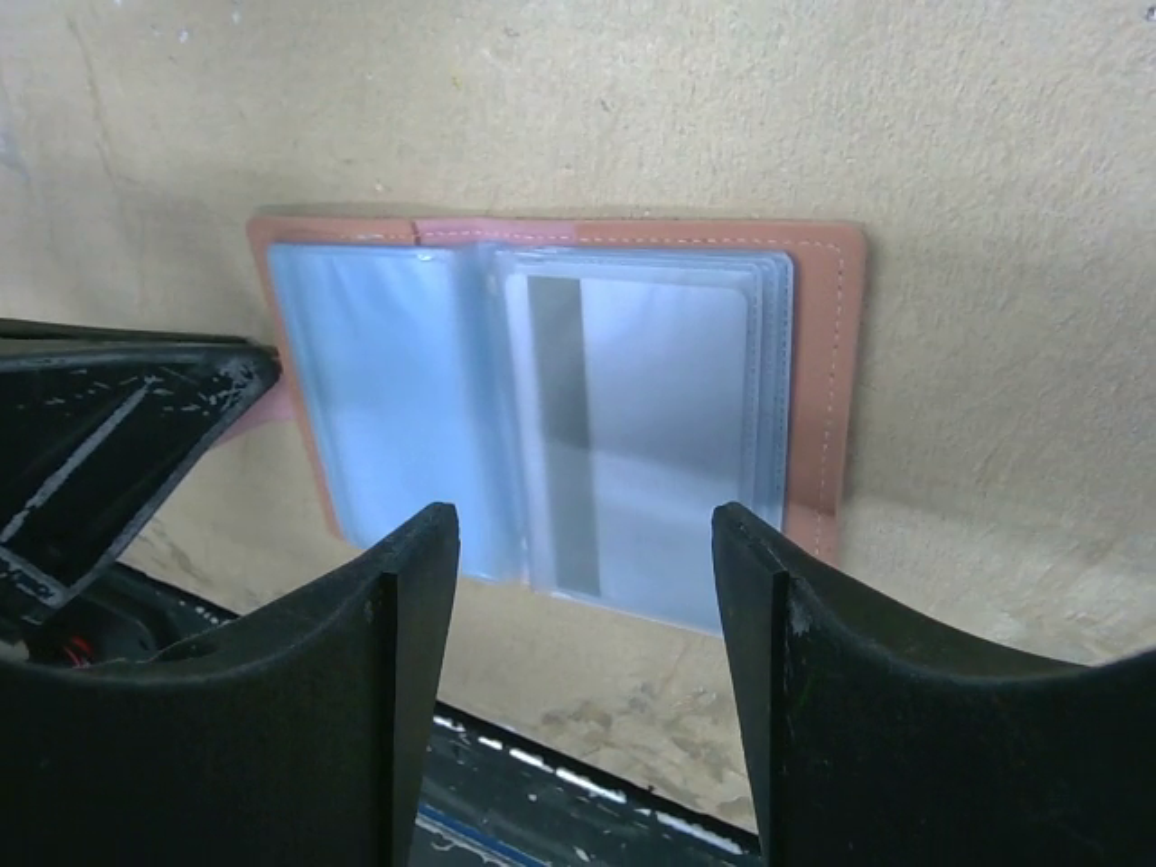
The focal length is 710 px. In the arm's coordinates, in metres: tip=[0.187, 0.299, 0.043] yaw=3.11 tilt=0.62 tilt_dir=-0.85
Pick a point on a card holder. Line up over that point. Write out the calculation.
Card holder: at (587, 396)
Going straight down, the gripper lands at: (630, 467)
Error right in the image ≈ -0.011 m
Error up in the image ≈ 0.018 m
Image right, in the arm's axes = (cos(yaw), sin(yaw)) = (cos(3.11), sin(3.11)) = (-1.000, 0.032)
Image up, in the arm's axes = (-sin(yaw), cos(yaw)) = (-0.032, -1.000)
Move = error right * image right + error up * image up = -0.011 * (-1.000, 0.032) + 0.018 * (-0.032, -1.000) = (0.010, -0.018) m
Target = tip + move = (0.187, 0.299) + (0.010, -0.018) = (0.197, 0.281) m
Length of the move = sqrt(0.010^2 + (-0.018)^2) = 0.021 m
Already lined up (within 0.02 m)? 0.021 >= 0.02, so no
